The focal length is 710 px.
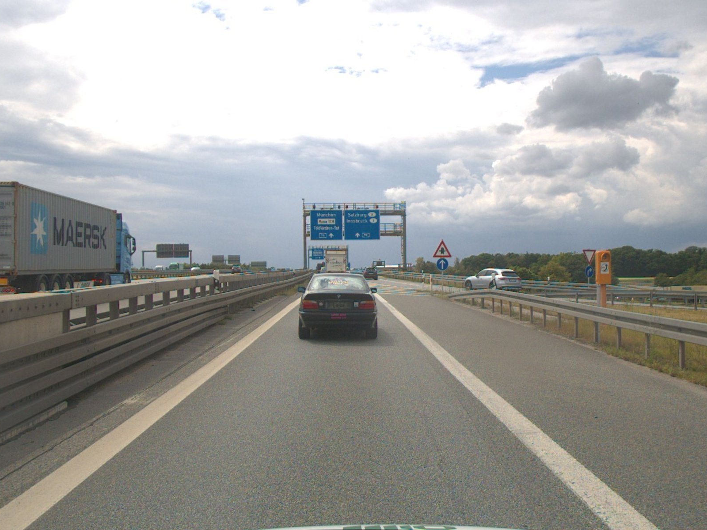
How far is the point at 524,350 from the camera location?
13191 millimetres

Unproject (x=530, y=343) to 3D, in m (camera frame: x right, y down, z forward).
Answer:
(3.58, 1.52, 14.36)

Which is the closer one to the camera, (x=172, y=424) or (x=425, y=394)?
(x=172, y=424)

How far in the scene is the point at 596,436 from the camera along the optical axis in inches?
254

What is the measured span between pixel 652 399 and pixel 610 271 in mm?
10999

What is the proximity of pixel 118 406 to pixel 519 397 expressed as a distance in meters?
4.55

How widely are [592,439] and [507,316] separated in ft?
54.6

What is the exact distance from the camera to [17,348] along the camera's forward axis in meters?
6.50

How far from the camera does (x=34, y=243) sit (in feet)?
80.6

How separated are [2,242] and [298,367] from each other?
50.5 ft

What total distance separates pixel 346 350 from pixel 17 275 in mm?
14889

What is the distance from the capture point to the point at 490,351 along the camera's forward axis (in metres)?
12.8

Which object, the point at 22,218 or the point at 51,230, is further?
the point at 51,230

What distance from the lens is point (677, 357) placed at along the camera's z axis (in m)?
11.8

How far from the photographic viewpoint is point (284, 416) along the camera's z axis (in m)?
7.29

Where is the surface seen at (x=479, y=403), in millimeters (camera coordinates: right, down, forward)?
(1408, 1480, 7967)

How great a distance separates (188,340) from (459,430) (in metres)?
8.93

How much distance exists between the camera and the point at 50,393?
7082 millimetres

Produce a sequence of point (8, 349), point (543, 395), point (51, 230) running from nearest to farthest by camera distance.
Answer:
point (8, 349)
point (543, 395)
point (51, 230)

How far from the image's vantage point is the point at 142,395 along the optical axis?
8475 mm

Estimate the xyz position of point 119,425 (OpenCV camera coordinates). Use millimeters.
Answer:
(-2225, 1464, 6835)

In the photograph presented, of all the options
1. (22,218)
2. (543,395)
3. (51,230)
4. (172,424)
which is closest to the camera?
(172,424)

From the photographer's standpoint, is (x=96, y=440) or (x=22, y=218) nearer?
(x=96, y=440)
